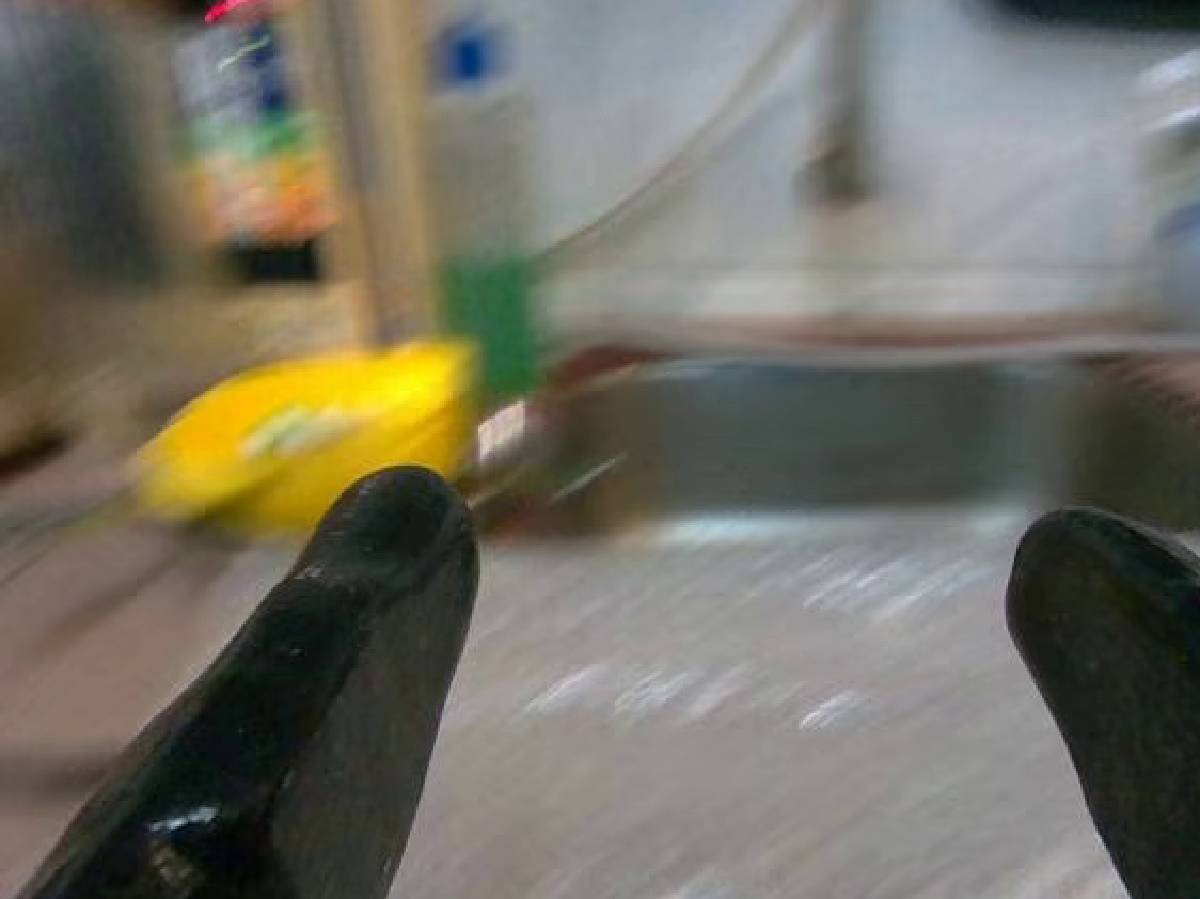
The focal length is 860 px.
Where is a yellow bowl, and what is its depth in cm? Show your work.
Position in the image: (267, 449)
Edge pixels: (134, 469), (475, 420)
Size in pixels = sqrt((475 - 134)^2 + (469 - 420)^2) = 345 px
True size: about 13.1 cm
Distance from the camera = focal length * true size / size in pixels = 860 * 13.1 / 345 = 32.7 cm
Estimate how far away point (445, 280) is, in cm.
49.6
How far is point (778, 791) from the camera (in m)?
0.208
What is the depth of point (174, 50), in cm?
44.2
